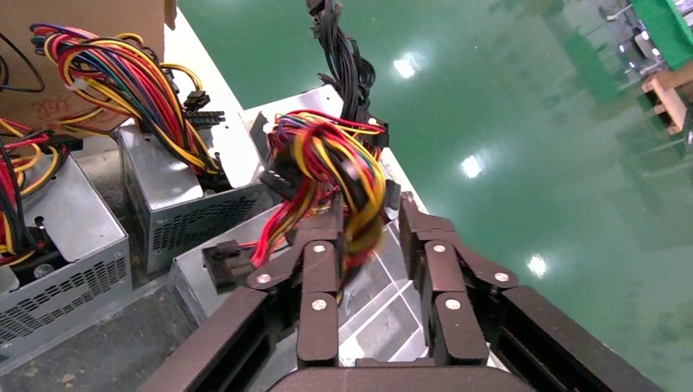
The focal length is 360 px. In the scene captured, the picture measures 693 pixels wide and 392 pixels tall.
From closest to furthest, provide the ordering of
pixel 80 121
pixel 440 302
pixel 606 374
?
pixel 606 374 < pixel 440 302 < pixel 80 121

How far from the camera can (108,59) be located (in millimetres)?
199

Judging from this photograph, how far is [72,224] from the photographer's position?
20.0 cm

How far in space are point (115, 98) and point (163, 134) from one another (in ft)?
0.11

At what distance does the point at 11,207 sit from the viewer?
0.529ft

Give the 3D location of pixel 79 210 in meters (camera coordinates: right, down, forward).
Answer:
(-0.156, 0.006, 0.205)

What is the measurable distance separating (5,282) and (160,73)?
0.14m

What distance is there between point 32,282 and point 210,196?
0.11m

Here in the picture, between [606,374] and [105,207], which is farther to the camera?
[105,207]

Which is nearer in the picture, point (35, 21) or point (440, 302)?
point (440, 302)

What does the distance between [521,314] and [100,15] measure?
1.114 ft

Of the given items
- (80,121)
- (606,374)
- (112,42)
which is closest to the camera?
(606,374)

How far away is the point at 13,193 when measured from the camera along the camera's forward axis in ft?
0.53

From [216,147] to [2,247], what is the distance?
13.6cm

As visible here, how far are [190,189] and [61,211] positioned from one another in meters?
0.07

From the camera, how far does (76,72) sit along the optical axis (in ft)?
0.65

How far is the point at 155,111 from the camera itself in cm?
21.6

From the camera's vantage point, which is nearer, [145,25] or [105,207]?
[105,207]

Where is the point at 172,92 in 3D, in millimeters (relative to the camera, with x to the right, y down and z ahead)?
(-109, -66, 218)

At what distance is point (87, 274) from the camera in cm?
22.1

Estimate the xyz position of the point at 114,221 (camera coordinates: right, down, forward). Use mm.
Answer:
(-142, 13, 214)

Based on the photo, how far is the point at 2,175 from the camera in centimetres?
15.8

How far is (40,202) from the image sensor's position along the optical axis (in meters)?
0.20
